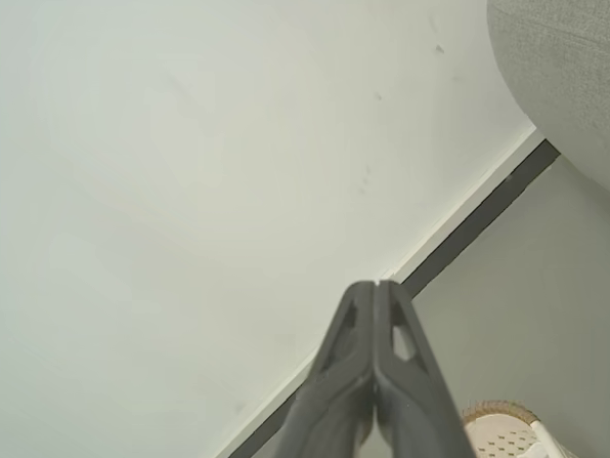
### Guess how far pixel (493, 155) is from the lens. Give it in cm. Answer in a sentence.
The estimated depth of pixel (493, 155) from the camera is 67.6 cm.

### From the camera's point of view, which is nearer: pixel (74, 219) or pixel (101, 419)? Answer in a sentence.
When pixel (74, 219) and pixel (101, 419) are compared by distance to the camera, the closer is pixel (74, 219).

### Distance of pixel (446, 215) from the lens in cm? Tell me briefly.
The camera is separated from pixel (446, 215) by 71.8 cm.

